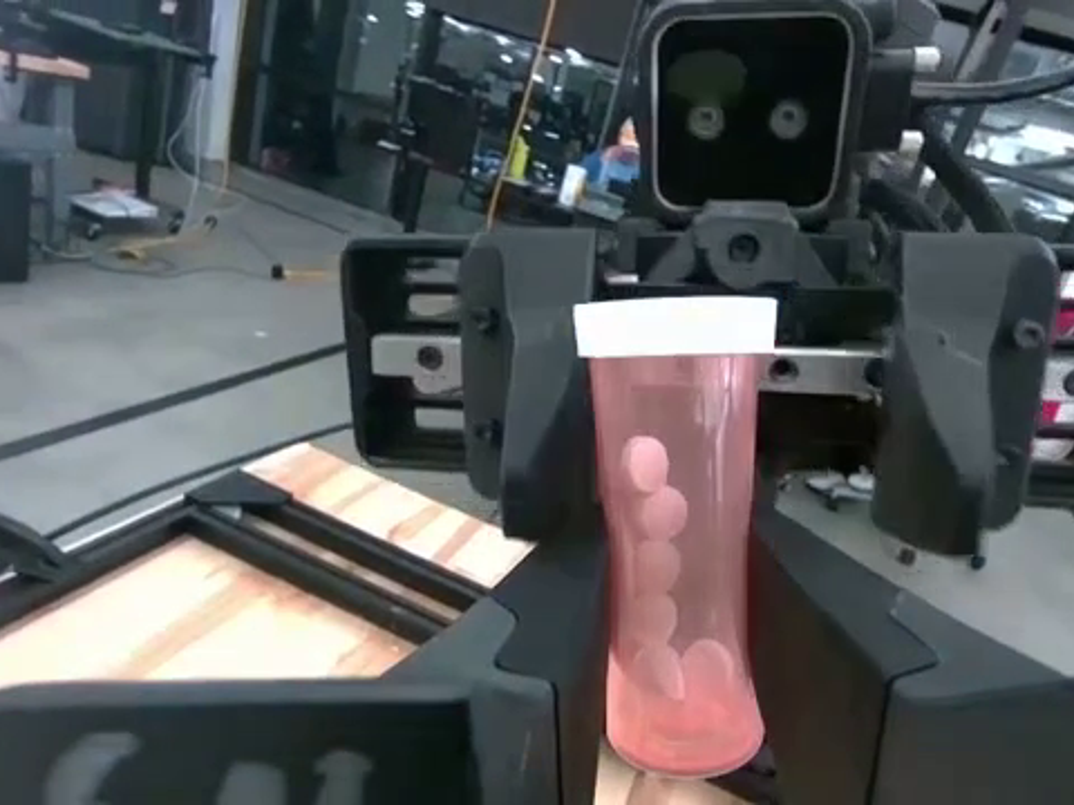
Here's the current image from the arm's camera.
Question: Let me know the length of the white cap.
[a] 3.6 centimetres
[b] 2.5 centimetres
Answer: [b] 2.5 centimetres

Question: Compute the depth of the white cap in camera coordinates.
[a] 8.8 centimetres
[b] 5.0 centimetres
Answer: [a] 8.8 centimetres

